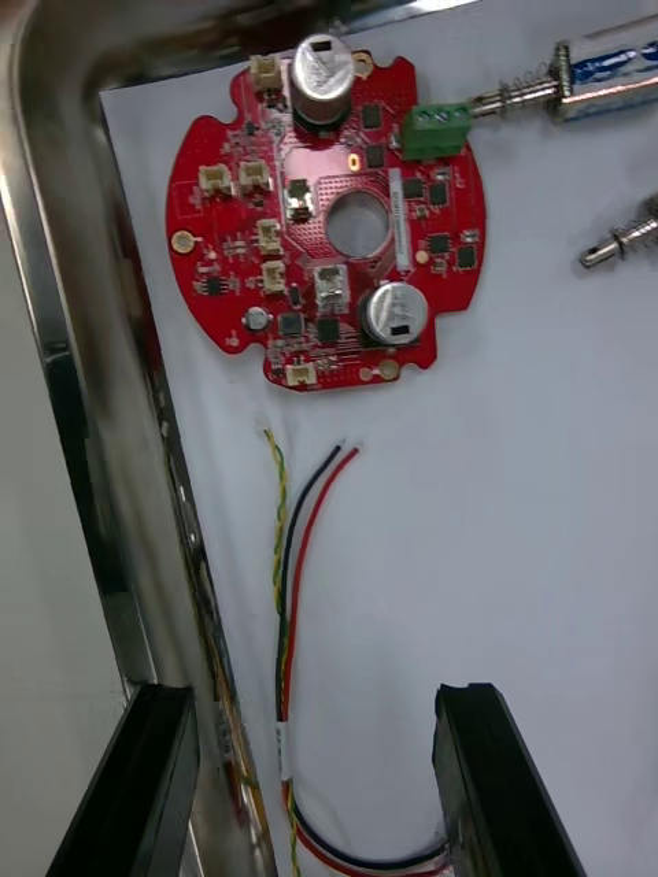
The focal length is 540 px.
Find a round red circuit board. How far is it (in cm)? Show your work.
Location: (309, 247)
Opposite edges: (166, 230), (483, 194)
Apparent span = √((483 - 166)² + (230 - 194)²) = 319 px
Physical span ≈ 9.0 cm
Distance = focal length · physical span / apparent span = 540 · 9.0 / 319 = 15.2 cm
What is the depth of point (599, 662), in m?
0.172
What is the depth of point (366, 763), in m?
0.188
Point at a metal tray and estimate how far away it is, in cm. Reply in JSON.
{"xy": [67, 411], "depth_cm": 14.9}
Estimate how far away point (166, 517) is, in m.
0.171
